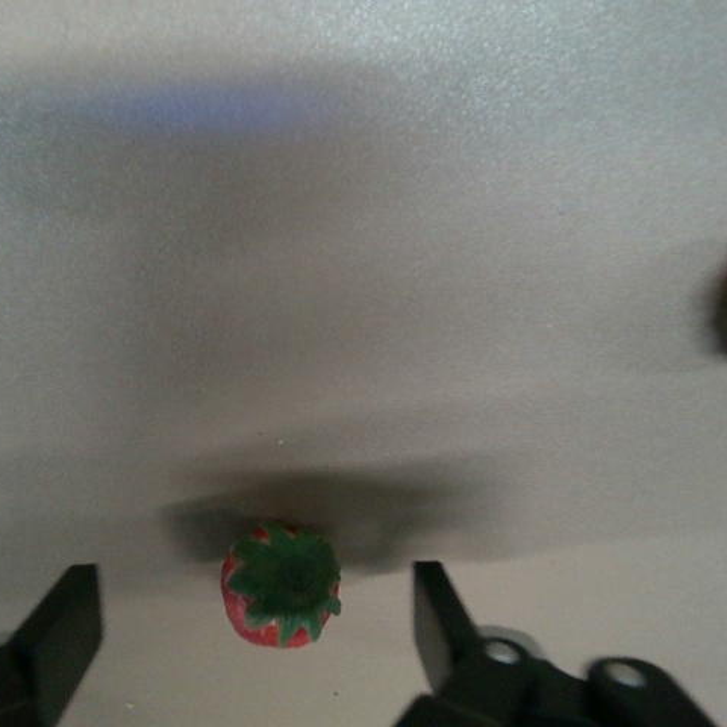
The span of the strawberry near (280, 571) from edge to edge is 3 centimetres.
